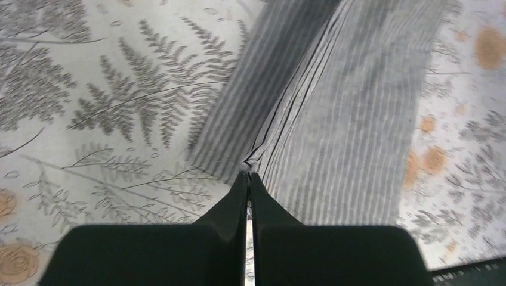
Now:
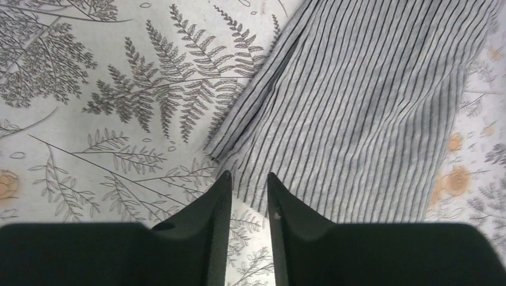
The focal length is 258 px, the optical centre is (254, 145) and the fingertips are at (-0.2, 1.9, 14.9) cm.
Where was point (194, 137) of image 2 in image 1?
[175, 143]
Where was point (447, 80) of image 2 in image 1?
[409, 60]
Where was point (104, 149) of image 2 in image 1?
[91, 162]
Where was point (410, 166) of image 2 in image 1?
[379, 147]
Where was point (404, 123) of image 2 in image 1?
[371, 105]
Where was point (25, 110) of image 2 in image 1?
[14, 133]
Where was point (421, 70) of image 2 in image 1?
[382, 51]
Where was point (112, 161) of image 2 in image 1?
[100, 171]
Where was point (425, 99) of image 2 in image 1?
[390, 80]
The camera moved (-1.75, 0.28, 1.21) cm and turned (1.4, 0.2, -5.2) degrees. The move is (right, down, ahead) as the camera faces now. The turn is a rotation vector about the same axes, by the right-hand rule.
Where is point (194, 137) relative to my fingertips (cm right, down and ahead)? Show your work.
In image 1: (175, 143)
Lens distortion: small
With the camera's turn undone = (175, 143) rotated by (-1.4, -0.2, 5.2) degrees = (174, 142)
Parallax in x = 174 - 194 = -20 px
Pixels from centre = 174 - 254 = -80 px
Depth = (focal length × move right - pixels from centre × move ahead) / parallax = (258 × (-1.75) - (-80) × 1.21) / (-20) = (-451.5 - (-96.8)) / (-20) = -354.7 / (-20) = 17.7 cm
Right of the camera = (x - centre x) × depth / focal length = (194 - 254) × 17.7 / 258 = -4.1 cm
Down from the camera = (y - centre y) × depth / focal length = (137 - 145) × 17.7 / 258 = -0.5 cm
From the fingertips = (right, down, depth) - fingertips = (-4.1, -0.5, 17.7) - (-0.2, 1.9, 14.9) = (-3.9, -2.4, 2.8) cm
Between the fingers? no
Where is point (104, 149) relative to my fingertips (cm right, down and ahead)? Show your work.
In image 1: (91, 162)
Lens distortion: small
With the camera's turn undone = (91, 162) rotated by (-1.4, -0.2, 5.2) degrees = (88, 153)
Parallax in x = 88 - 104 = -16 px
Pixels from centre = 88 - 254 = -166 px
Depth = (focal length × move right - pixels from centre × move ahead) / parallax = (258 × (-1.75) - (-166) × 1.21) / (-16) = (-451.5 - (-200.86)) / (-16) = -250.64 / (-16) = 15.7 cm
Right of the camera ≈ -9.3 cm
Down from the camera ≈ 0.2 cm
From the fingertips = (right, down, depth) - fingertips = (-9.3, 0.2, 15.7) - (-0.2, 1.9, 14.9) = (-9.1, -1.7, 0.8) cm
Between the fingers? no
